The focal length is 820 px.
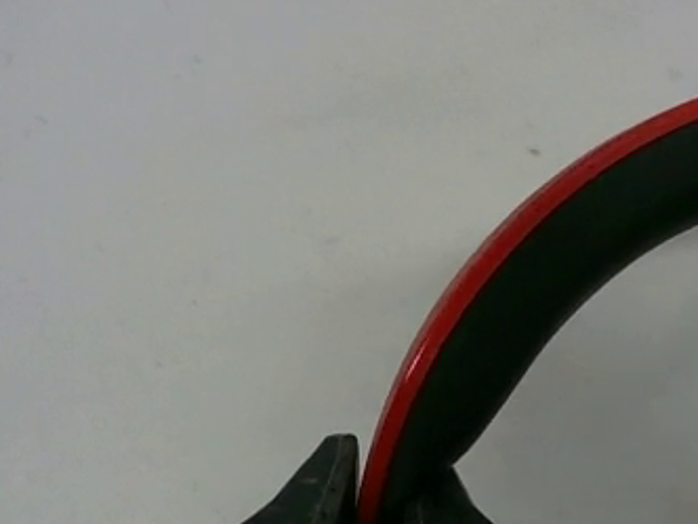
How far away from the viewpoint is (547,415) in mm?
286

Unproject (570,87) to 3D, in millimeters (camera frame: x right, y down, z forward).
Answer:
(76, -60, 286)

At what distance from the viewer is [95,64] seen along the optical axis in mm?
416

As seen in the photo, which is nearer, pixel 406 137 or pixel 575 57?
pixel 575 57

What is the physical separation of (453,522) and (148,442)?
0.321m

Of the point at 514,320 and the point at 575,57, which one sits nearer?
the point at 514,320

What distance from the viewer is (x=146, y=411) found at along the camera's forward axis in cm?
39.4

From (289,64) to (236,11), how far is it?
0.124ft

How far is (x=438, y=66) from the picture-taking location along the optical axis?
0.315m

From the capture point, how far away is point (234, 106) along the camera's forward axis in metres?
0.368

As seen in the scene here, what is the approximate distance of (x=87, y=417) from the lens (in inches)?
16.43

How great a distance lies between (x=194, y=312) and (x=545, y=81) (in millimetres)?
185

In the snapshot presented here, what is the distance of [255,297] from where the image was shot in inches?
14.13

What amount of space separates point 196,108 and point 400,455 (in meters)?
0.294

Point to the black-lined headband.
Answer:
(577, 249)

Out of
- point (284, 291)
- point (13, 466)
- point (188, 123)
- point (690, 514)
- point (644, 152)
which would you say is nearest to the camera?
point (644, 152)

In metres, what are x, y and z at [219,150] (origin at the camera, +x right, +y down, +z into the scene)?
(-0.056, -0.048, 0.372)

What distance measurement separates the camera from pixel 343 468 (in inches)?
4.78
